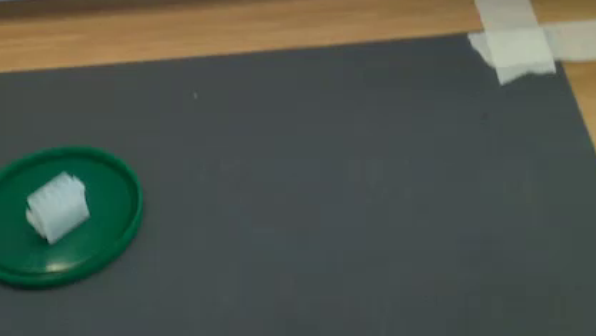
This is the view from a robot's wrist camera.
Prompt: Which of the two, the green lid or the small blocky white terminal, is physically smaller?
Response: the small blocky white terminal

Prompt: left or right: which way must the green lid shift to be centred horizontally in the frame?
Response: right

